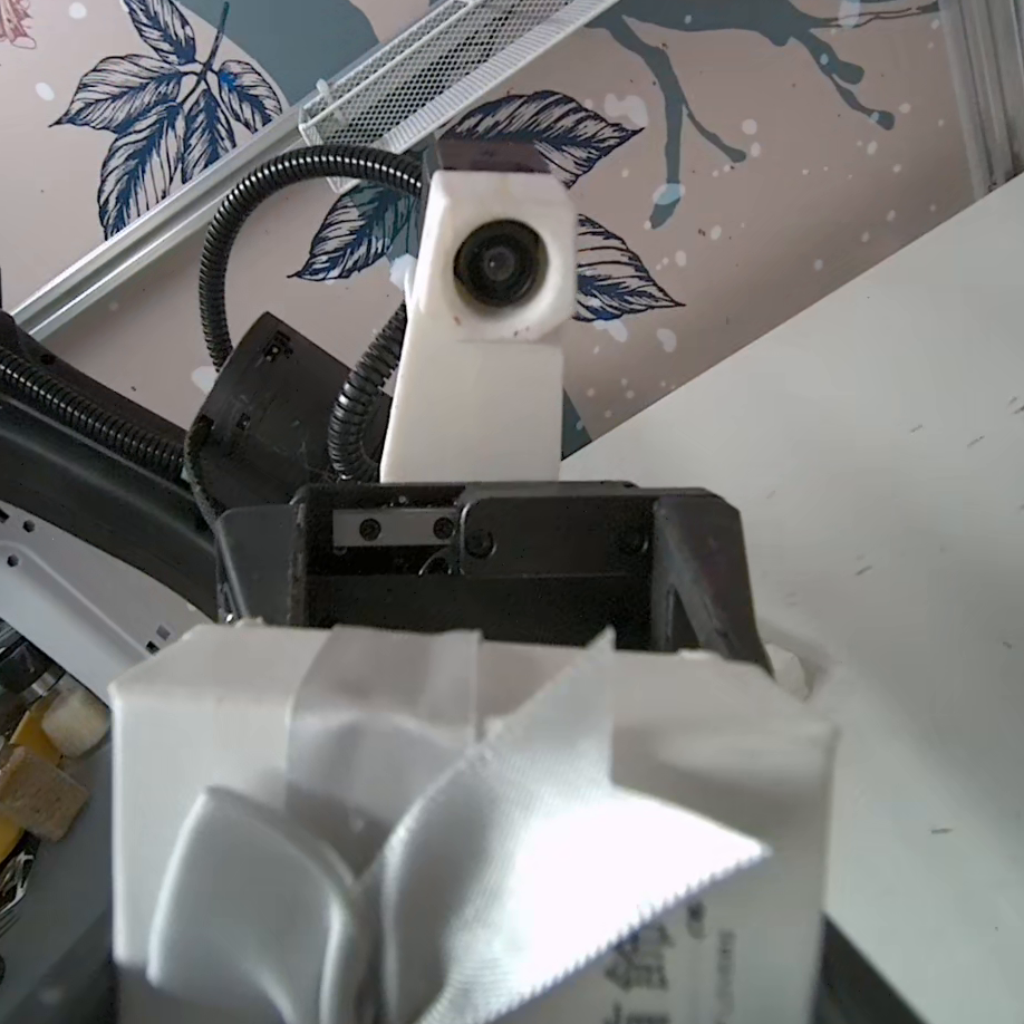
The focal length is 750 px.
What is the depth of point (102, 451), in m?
0.308
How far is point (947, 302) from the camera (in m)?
0.603
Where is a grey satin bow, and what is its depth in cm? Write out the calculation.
Location: (525, 863)
Edge pixels: (256, 1012), (612, 719)
Span in pixels = √((612 - 256)² + (1012 - 719)²) = 461 px
Real span ≈ 4.7 cm
Distance from the camera = focal length · real span / span in pixels = 750 · 4.7 / 461 = 7.6 cm
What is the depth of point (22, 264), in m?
0.646
